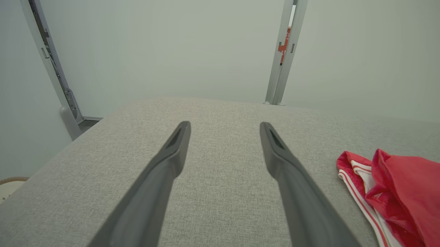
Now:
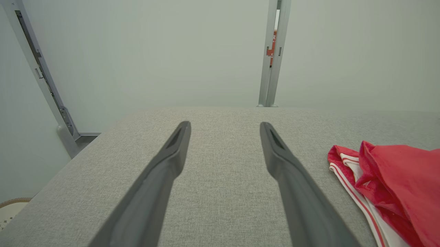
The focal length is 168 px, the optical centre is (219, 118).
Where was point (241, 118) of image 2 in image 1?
[247, 115]
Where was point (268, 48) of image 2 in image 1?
[281, 43]
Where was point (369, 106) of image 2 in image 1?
[379, 113]
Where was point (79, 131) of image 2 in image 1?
[82, 114]
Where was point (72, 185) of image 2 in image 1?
[68, 170]
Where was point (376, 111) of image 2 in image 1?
[389, 119]
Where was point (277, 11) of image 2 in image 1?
[293, 6]
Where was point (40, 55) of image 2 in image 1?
[47, 35]
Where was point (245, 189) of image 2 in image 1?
[247, 190]
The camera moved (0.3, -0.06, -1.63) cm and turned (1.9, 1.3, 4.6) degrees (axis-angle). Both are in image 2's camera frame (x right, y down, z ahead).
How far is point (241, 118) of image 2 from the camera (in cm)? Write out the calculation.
In image 1: (247, 115)
Lens distortion: small
Corrected for the turn = (247, 115) rotated by (-1.9, -1.3, -4.6) degrees = (243, 118)
Disparity in x = 243 - 241 = 2 px, too small to triangulate
Depth by eye ≈ 41.5 cm
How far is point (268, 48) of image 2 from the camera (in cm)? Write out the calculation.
In image 1: (281, 43)
Lens distortion: small
Corrected for the turn = (281, 43) rotated by (-1.9, -1.3, -4.6) degrees = (270, 46)
Disparity in x = 270 - 268 = 2 px, too small to triangulate
Depth by eye ≈ 69.5 cm
